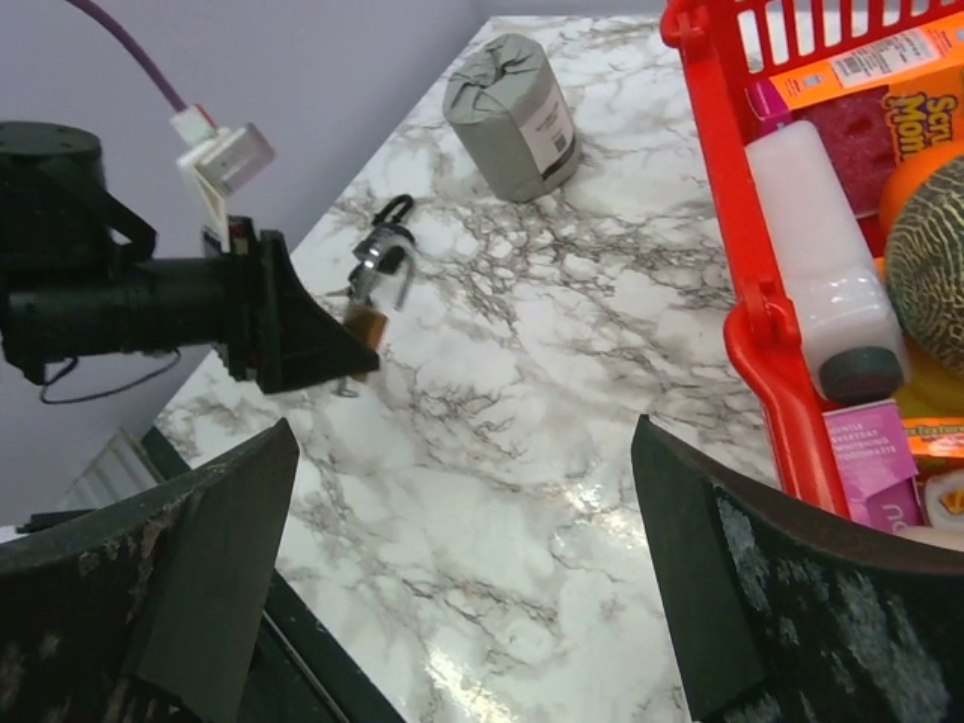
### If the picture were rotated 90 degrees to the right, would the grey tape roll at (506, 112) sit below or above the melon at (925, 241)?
above

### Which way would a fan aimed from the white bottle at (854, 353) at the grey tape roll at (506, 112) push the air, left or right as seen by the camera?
left

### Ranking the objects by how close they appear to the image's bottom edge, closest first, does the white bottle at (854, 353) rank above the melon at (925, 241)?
yes

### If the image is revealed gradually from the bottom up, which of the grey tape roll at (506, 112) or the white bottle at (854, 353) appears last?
the grey tape roll

